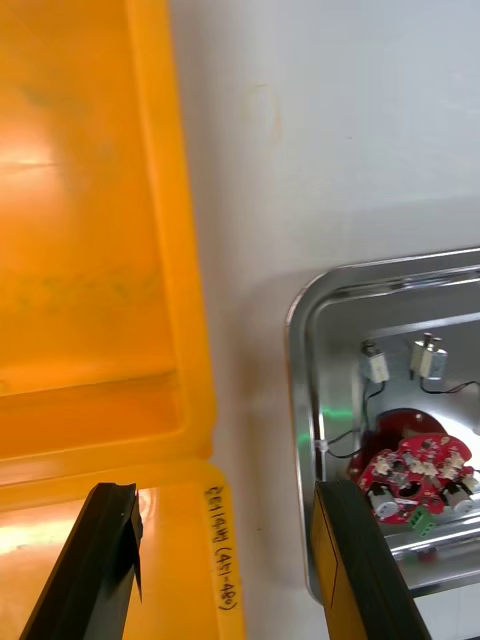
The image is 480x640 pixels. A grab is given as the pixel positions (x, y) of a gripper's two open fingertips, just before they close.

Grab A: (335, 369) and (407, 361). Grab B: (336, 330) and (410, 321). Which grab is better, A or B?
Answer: A

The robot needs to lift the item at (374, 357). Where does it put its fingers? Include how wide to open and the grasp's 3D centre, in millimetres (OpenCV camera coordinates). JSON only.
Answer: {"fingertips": [[349, 365], [394, 359]], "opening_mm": 33, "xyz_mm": [98, 36, 271]}

